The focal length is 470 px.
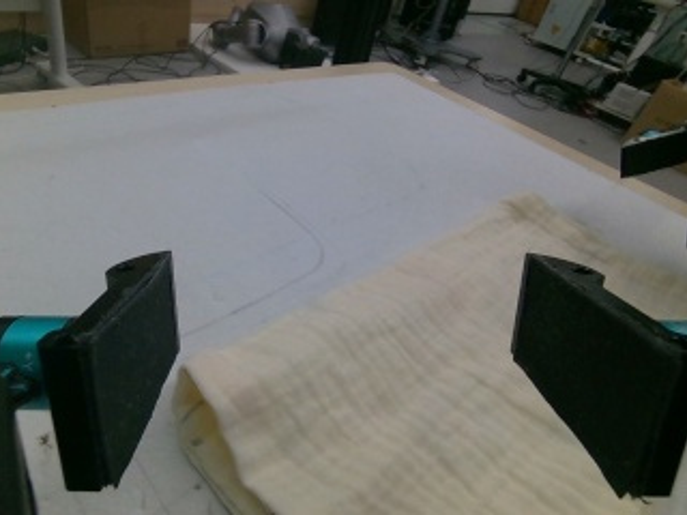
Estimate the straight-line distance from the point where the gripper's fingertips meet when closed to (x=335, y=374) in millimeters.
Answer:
80

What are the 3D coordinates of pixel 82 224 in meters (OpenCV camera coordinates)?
(-0.135, -0.017, 0.229)

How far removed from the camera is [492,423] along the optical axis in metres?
0.20

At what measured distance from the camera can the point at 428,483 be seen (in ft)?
0.56

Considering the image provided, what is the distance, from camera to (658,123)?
260.8cm

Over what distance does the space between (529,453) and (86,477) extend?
0.18 m

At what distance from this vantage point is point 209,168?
301 millimetres

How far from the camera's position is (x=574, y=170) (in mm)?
461

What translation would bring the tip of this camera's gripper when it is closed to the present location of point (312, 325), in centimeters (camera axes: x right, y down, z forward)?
(-1.2, 2.1, 7.9)

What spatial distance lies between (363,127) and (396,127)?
0.04 meters

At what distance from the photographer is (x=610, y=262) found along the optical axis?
33.1 cm

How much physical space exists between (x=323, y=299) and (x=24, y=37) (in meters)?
2.29

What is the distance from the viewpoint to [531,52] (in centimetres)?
425.2

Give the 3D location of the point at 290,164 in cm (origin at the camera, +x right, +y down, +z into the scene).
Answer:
(-3.9, -6.7, 33.4)

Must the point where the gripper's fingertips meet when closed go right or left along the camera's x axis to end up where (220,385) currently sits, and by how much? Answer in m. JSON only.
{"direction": "left", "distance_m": 0.040}

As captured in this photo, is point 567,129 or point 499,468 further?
point 567,129

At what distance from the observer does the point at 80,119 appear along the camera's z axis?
311 millimetres

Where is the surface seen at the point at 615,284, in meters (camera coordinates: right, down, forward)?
(0.172, 0.017, 0.312)

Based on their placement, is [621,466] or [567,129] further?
[567,129]

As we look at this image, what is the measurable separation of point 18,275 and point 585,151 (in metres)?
2.74

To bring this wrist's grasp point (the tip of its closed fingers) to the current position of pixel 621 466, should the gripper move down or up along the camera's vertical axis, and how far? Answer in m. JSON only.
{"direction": "down", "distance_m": 0.024}

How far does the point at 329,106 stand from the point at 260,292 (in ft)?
0.88

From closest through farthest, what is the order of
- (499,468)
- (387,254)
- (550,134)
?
1. (499,468)
2. (387,254)
3. (550,134)

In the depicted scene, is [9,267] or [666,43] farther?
[666,43]

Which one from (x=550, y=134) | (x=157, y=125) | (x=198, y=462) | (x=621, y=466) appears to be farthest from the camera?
(x=550, y=134)

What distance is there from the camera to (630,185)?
0.49m

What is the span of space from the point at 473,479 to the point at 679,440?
124 mm
